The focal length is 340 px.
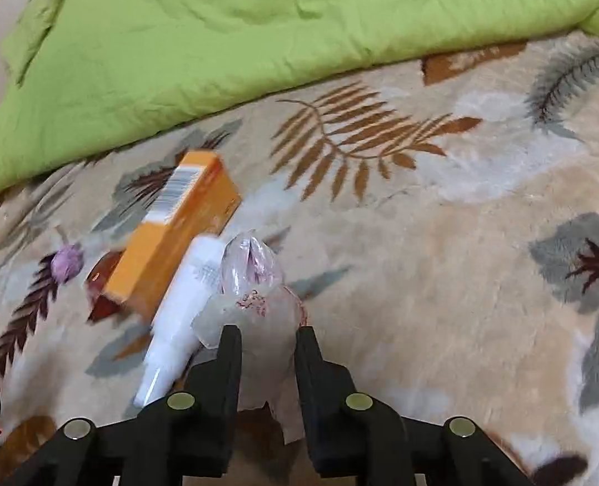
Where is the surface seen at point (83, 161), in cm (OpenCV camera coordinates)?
(-30.7, -12.0, 41.0)

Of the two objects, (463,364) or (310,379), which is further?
(463,364)

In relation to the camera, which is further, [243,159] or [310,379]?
[243,159]

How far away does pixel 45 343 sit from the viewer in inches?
8.31

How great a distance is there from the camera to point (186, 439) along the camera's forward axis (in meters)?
0.07

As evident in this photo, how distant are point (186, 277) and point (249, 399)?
7.7 centimetres

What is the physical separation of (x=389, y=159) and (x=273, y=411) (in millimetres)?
162

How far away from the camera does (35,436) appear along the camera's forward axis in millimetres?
155

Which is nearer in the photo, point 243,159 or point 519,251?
point 519,251

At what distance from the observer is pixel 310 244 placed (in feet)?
0.63

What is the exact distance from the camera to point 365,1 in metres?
0.28

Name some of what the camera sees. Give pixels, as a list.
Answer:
- clear plastic bag [254, 308]

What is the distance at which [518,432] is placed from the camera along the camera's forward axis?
0.317ft

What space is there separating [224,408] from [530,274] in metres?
0.14

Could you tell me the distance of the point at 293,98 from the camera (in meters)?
0.31

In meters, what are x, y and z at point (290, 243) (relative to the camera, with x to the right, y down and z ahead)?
(-0.005, 0.000, 0.198)

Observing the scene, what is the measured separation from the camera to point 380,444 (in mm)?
65

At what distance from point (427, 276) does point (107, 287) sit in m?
0.16
